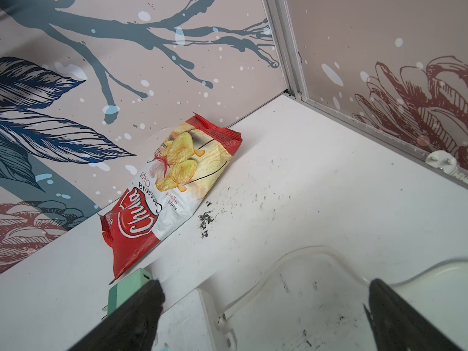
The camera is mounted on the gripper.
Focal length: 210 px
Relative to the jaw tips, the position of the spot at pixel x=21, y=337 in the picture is lower.
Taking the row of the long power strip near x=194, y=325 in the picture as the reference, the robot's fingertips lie above it.
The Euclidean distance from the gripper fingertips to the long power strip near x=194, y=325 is 156 millimetres.
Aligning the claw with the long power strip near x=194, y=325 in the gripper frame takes 67 millimetres left and 129 millimetres down.
